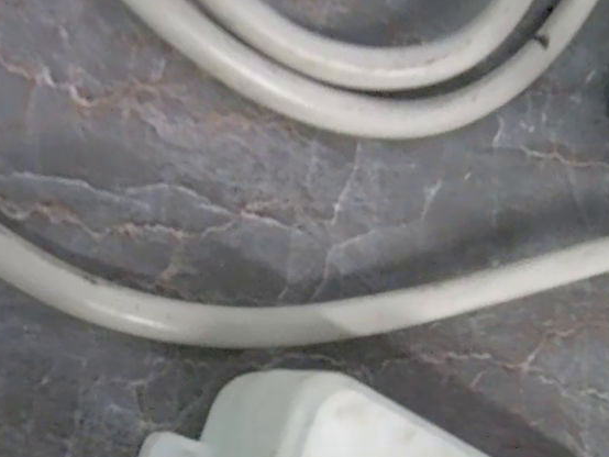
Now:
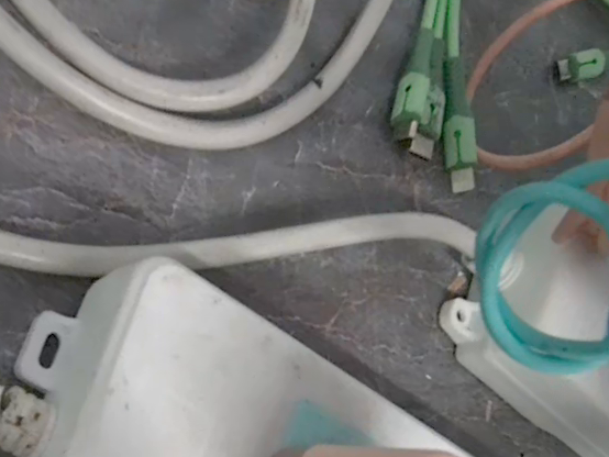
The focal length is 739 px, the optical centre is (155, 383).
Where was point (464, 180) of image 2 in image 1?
out of view
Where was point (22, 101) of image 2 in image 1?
[145, 66]
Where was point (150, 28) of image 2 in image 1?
out of view
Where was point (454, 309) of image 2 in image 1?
out of view
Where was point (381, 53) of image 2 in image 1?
out of view
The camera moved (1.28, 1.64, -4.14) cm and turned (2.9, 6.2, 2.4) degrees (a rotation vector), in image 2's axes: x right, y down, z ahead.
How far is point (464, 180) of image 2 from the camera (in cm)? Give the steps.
Same point in image 1: out of view, so can't triangulate
Depth: about 22.8 cm
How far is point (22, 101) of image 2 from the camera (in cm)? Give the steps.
Same point in image 1: (145, 66)
Lens distortion: small, but non-square pixels can throw off triangulation
Depth: about 16.5 cm
